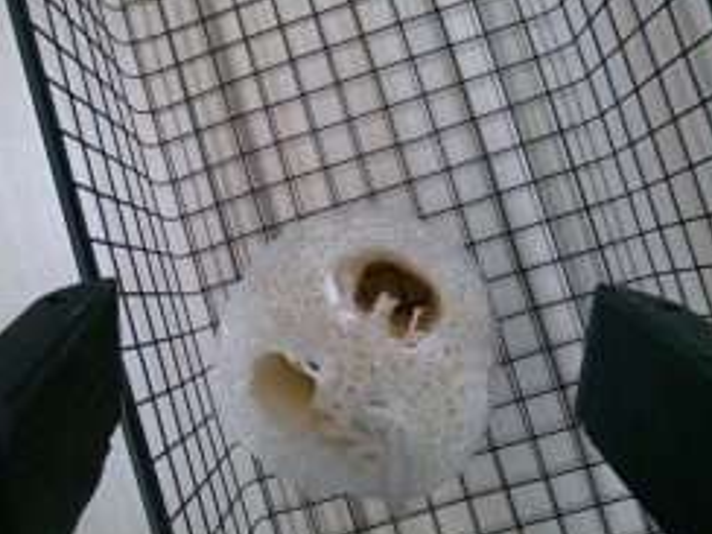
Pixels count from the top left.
Operator: In which horizontal direction must the basket near (480, 71) be translated to be centred in the frame?
(A) left
(B) right
Robot: A
Operator: On the image's horizontal axis, does the pale round loofah sponge fall left or right of the basket near (480, 71)?
(A) right
(B) left
Robot: B
Operator: Is the pale round loofah sponge narrow enough for fingers limited to a 14 cm opening?
(A) Yes
(B) No
Robot: A
